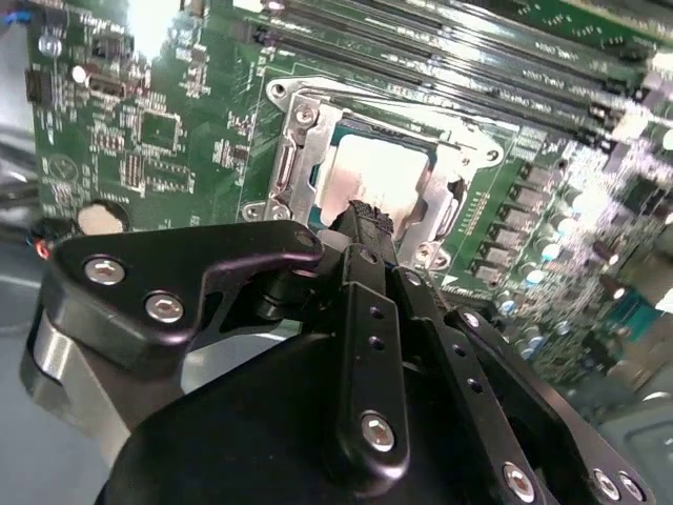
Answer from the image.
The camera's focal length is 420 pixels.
[INFO] farther target (point x=527, y=366, the cpu located at x=370, y=175): cpu located at x=370, y=175
[INFO] farther target (point x=111, y=343, point x=125, y=209): point x=125, y=209
[INFO] farther target (point x=570, y=167, point x=383, y=39): point x=570, y=167
[INFO] viewer distance to point x=46, y=112 (centimetres): 17
[INFO] point x=380, y=122 distance from viewpoint (centimetres): 17
[INFO] straight-line distance the cpu located at x=370, y=175 to point x=527, y=366 (centimetres): 10
[INFO] measured distance point x=380, y=122 to point x=383, y=39 (centimetres): 3
